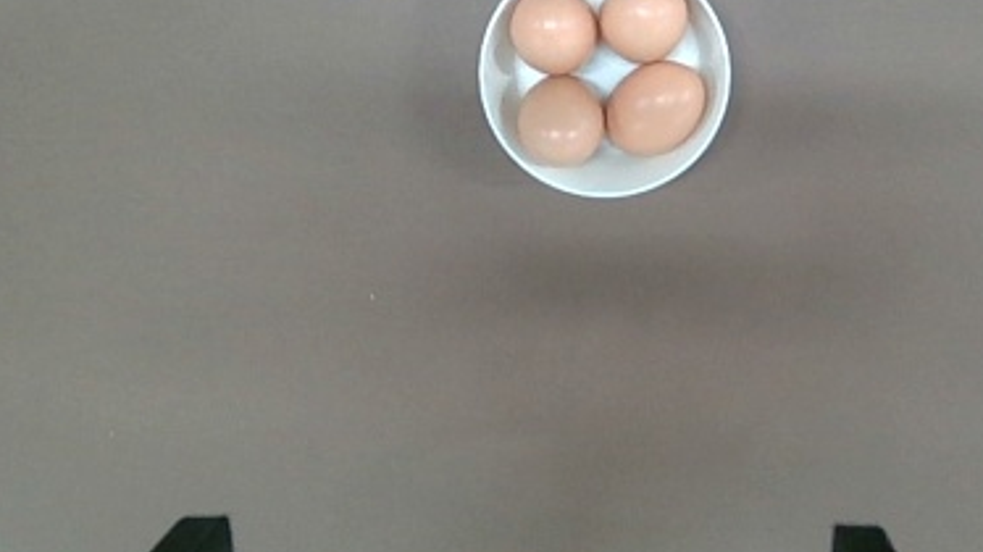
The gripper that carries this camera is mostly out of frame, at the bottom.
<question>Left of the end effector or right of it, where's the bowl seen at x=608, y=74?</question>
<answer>Right, no doubt.</answer>
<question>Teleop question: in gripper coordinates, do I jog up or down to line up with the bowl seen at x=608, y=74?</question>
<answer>You'd move up.</answer>
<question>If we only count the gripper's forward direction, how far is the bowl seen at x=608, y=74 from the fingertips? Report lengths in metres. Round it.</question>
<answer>Around 0.35 m to go.</answer>
